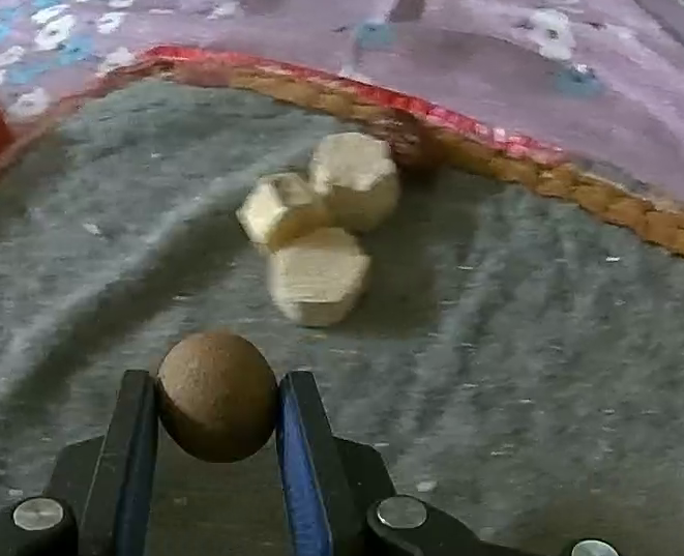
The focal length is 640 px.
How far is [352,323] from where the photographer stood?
187mm

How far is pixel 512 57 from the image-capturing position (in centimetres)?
25.7

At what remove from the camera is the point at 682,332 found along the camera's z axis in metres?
0.177

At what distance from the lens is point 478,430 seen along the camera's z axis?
0.166m

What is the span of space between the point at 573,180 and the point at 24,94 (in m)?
0.250

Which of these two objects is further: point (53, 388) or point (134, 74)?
point (134, 74)

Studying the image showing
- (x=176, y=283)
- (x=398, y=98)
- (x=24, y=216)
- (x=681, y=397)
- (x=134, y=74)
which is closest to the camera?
(x=681, y=397)

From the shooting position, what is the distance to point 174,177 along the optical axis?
0.734ft

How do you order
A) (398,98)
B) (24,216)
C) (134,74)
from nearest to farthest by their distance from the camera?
(24,216), (398,98), (134,74)

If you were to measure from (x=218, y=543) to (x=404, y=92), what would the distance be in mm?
175

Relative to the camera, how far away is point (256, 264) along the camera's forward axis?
20.1 cm

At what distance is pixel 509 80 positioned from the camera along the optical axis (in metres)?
0.248

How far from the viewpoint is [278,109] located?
9.34 inches

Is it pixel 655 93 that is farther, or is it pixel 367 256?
pixel 655 93

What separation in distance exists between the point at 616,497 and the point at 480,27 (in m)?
0.209

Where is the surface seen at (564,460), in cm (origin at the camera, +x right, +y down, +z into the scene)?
(6.1, 4.8, 16.0)

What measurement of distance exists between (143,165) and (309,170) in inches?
2.58

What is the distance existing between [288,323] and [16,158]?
140mm

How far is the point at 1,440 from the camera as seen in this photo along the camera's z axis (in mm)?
163

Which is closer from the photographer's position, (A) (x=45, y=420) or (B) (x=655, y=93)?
(A) (x=45, y=420)

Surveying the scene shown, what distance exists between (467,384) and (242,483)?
66 mm

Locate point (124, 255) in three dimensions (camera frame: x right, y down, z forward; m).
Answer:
(-0.072, -0.007, 0.204)

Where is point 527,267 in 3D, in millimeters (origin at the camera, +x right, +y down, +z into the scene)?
(58, -3, 194)
